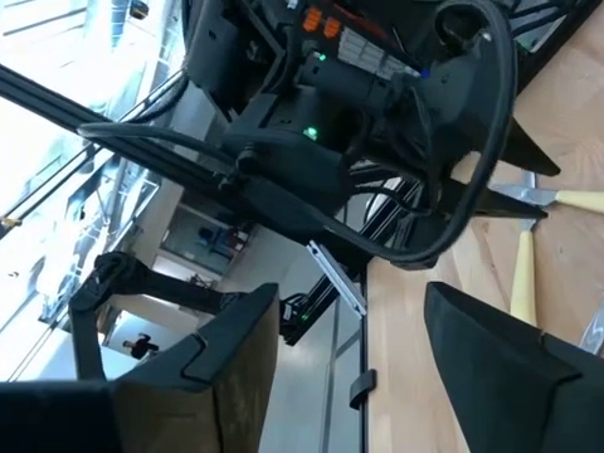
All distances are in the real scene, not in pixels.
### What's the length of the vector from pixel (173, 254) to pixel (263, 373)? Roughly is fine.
Approx. 462 centimetres

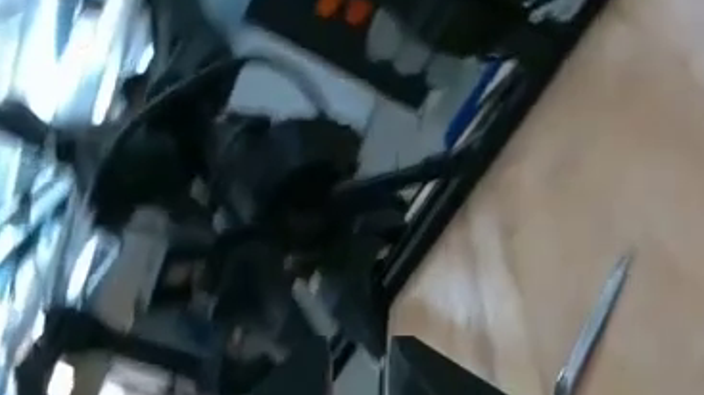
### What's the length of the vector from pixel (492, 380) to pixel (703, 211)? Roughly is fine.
Approx. 20 centimetres

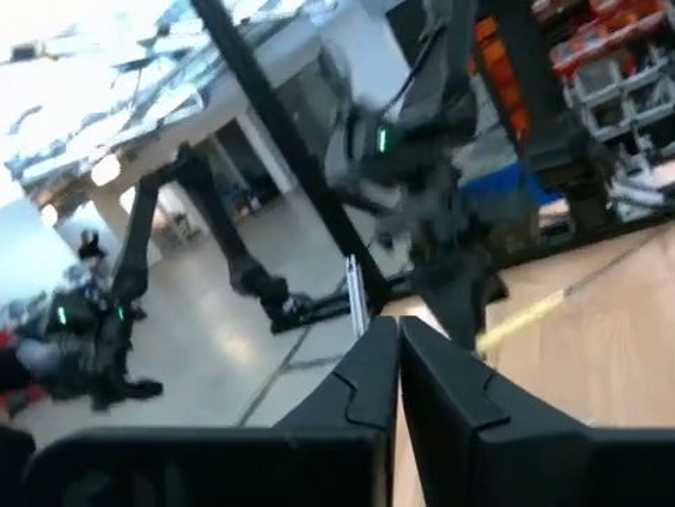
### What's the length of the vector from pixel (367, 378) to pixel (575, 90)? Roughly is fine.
Approx. 231 centimetres

